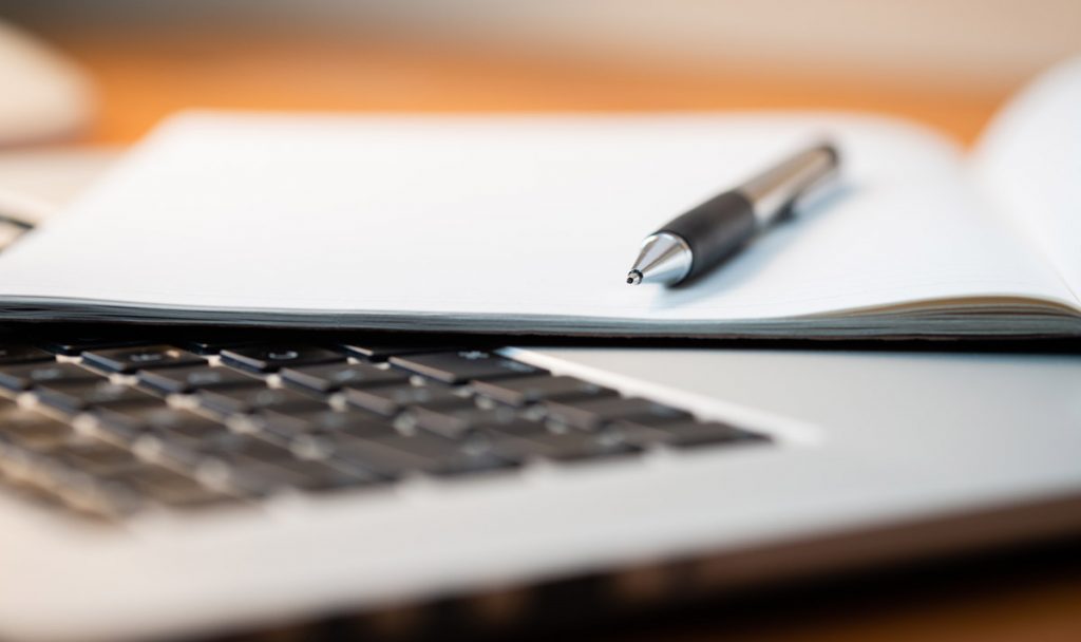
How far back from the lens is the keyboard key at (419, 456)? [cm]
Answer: About 28.0 cm.
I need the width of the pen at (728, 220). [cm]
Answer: About 1.3 cm.
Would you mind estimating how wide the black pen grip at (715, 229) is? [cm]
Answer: About 1.3 cm.
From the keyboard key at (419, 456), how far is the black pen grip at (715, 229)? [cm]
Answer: About 11.6 cm.
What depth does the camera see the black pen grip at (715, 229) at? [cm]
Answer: About 36.9 cm.
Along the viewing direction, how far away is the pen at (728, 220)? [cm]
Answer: About 37.9 cm.
